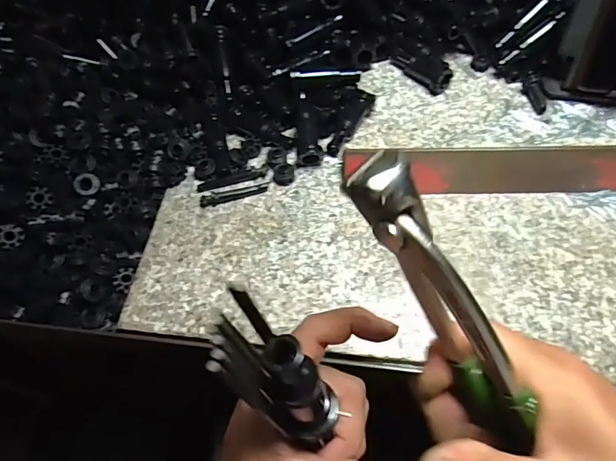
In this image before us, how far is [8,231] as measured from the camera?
0.346 meters

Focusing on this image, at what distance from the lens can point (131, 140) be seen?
382mm

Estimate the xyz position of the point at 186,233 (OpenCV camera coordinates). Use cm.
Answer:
(-9.9, 0.3, 36.2)

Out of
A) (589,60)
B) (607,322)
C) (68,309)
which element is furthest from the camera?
(589,60)

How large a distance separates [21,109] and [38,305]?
0.164 metres

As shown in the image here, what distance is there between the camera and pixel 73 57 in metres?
0.415

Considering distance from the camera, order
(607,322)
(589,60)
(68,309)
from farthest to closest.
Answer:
(589,60) > (68,309) > (607,322)

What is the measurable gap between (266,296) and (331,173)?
0.127 m

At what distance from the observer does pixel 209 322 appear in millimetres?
320

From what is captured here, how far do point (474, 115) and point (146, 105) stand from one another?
30.5cm

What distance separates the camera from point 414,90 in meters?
0.440

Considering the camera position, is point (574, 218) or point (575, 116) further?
point (575, 116)

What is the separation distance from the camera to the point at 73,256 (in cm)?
35.5

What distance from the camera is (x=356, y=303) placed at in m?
0.323

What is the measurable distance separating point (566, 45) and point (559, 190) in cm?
13.7

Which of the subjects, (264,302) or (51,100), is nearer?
(264,302)

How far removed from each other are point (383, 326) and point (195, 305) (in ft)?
0.550

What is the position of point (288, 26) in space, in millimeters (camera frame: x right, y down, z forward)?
(-20, -206, 448)

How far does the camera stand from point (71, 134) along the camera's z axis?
364mm

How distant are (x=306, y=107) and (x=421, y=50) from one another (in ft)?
0.483

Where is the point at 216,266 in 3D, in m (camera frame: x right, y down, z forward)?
(-0.071, 0.028, 0.345)

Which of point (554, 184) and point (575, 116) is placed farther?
point (575, 116)

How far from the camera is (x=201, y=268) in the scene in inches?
13.55
